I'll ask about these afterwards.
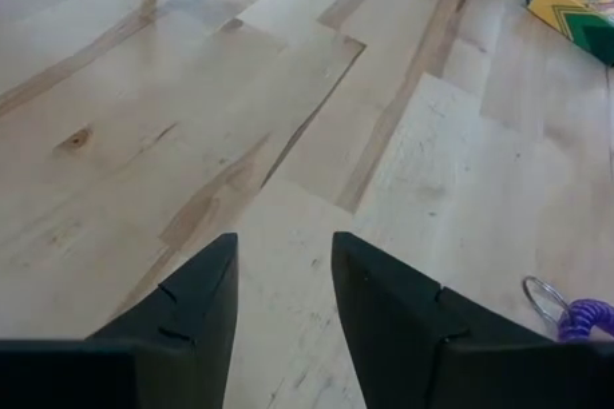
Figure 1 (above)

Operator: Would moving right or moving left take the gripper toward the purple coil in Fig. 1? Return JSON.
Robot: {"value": "right"}
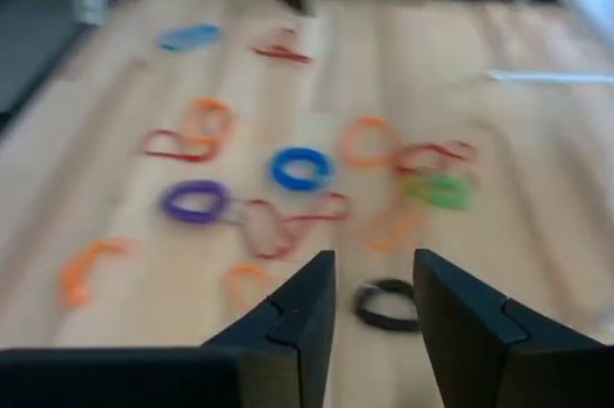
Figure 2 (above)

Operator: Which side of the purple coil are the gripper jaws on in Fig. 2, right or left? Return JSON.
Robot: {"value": "right"}
